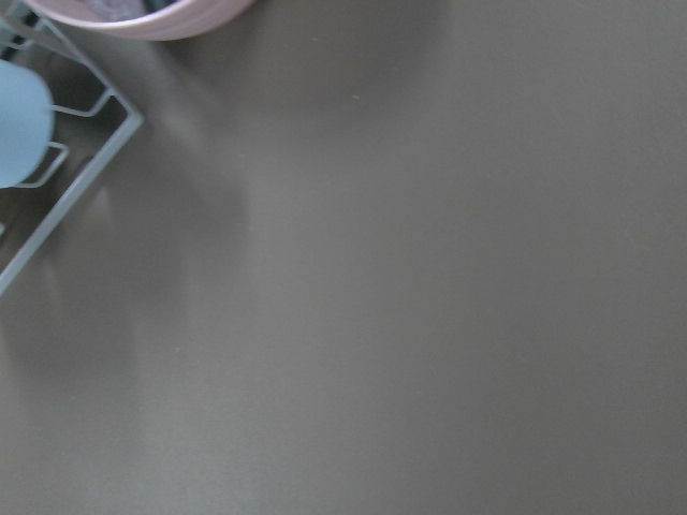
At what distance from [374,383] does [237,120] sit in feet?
0.69

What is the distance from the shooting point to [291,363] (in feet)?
1.18

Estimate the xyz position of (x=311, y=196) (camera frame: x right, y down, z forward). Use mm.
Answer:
(-22, -44, 349)

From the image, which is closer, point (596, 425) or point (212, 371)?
point (596, 425)

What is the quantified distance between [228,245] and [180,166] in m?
0.07

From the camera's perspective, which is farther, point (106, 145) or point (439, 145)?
point (106, 145)

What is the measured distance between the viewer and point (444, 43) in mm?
324

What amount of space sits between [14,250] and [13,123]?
164 mm

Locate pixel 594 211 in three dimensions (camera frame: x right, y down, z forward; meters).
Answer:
(0.157, -0.030, 0.312)

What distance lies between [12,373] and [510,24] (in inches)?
18.10

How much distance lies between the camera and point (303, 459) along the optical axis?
14.26 inches

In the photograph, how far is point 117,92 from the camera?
362 mm

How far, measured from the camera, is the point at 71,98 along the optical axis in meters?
0.38

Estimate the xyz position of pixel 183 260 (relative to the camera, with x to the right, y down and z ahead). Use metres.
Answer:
(-0.120, 0.000, 0.372)

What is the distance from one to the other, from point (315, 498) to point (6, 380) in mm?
273

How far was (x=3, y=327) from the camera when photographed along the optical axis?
0.41m

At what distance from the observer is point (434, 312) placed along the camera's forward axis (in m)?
0.34

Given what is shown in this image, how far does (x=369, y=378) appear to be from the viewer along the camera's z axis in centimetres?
34.8

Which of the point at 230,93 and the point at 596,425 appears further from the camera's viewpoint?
the point at 230,93

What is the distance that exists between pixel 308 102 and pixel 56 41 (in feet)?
0.63

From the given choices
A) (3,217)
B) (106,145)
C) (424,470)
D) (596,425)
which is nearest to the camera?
(596,425)

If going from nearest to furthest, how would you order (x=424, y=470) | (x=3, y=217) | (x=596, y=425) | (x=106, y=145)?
(x=596, y=425) < (x=424, y=470) < (x=106, y=145) < (x=3, y=217)

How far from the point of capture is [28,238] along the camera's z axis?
0.39 meters
